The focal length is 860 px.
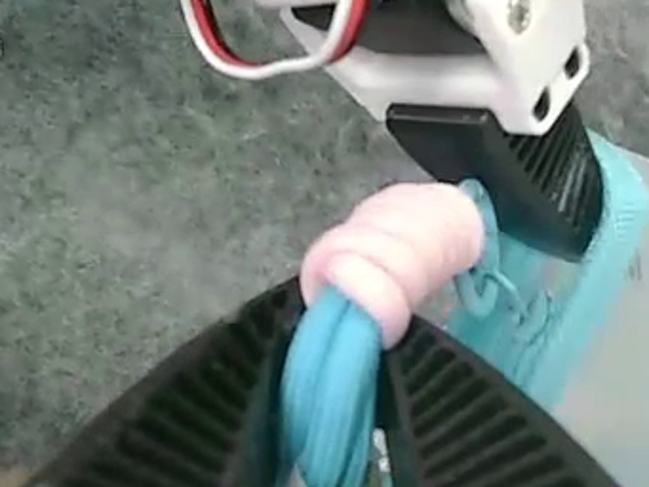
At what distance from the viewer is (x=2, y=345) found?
0.27m

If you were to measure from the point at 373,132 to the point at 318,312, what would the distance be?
0.17 m

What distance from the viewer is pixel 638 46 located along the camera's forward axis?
0.30 meters

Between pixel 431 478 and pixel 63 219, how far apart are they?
201mm

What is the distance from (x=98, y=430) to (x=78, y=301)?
0.18 m

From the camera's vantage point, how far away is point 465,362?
117mm

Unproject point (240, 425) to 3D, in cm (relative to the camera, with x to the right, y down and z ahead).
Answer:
(-1.0, 2.1, 10.5)

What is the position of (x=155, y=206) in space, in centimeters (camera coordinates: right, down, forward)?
(-5.3, -1.2, 27.6)

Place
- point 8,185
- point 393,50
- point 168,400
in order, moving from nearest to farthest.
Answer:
point 168,400 → point 393,50 → point 8,185

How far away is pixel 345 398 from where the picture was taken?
11.5 centimetres

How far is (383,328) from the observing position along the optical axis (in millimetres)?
120

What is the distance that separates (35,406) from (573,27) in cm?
20.3

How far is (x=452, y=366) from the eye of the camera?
0.12 meters

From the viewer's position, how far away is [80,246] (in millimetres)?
273

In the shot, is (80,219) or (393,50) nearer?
(393,50)

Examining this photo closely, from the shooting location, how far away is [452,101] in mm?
145

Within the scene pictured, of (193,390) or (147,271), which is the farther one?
(147,271)

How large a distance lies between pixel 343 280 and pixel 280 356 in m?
0.01

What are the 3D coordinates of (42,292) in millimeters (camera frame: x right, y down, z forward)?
(-85, 14, 272)

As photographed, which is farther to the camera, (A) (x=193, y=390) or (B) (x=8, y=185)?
(B) (x=8, y=185)

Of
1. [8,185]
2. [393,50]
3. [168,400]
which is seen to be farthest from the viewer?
[8,185]

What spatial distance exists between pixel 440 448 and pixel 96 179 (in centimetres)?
19.6

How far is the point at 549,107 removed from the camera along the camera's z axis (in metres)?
0.14
